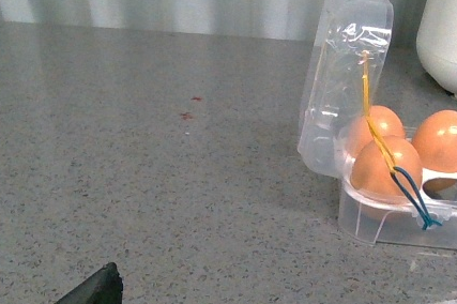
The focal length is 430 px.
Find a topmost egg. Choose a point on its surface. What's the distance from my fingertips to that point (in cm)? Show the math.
Where the fingertips would meet: at (294, 279), depth ≈ 10.2 cm
Topmost egg: at (444, 139), depth ≈ 28.9 cm
Ahead = object depth - fingertip depth = 28.9 - 10.2 = 18.7 cm
Right of the fingertips ≈ 11.8 cm
Down from the fingertips ≈ -5.5 cm
Distance = sqrt(ahead^2 + right^2 + down^2) = sqrt(18.7^2 + 11.8^2 + (-5.5)^2) = 22.8 cm
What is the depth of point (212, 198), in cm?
30.1
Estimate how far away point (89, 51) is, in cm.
60.5
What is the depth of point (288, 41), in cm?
71.5
